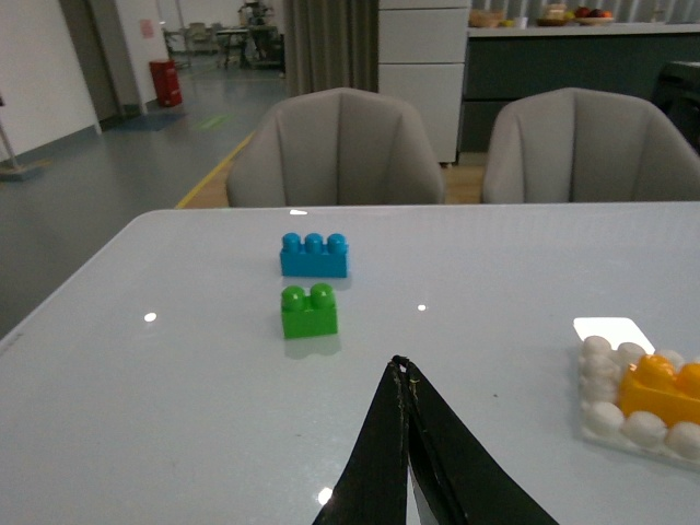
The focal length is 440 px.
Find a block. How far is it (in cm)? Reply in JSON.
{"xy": [310, 259], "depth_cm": 61.4}
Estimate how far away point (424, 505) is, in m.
0.077
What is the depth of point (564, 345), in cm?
49.3
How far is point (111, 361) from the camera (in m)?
0.497
